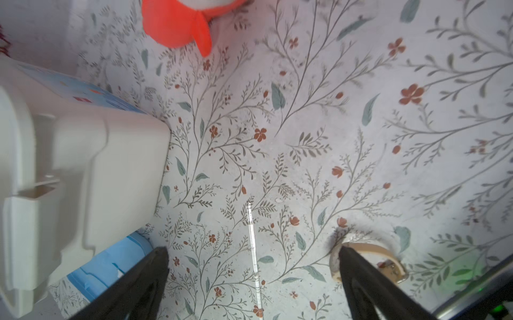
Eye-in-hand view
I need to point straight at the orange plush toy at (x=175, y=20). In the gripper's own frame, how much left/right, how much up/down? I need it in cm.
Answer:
9.2 centimetres to the left / 12.6 centimetres up
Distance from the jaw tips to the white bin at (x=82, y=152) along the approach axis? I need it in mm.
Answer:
111 millimetres
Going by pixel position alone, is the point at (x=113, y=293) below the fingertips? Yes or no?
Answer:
yes
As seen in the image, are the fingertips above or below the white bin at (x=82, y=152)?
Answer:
below
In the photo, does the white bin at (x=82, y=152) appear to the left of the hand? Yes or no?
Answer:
yes
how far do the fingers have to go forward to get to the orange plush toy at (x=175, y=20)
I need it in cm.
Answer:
19.6 centimetres
